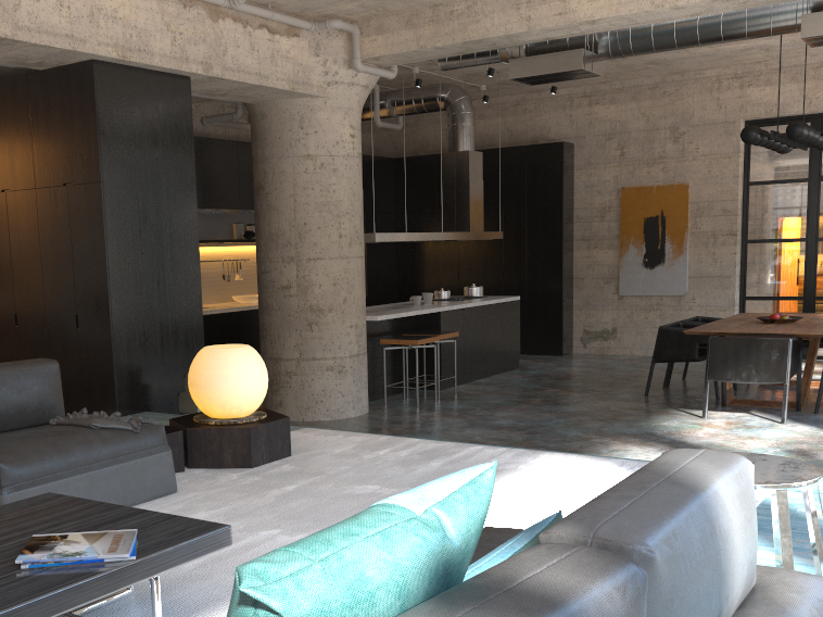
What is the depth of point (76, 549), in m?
2.86
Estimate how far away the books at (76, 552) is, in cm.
286.3
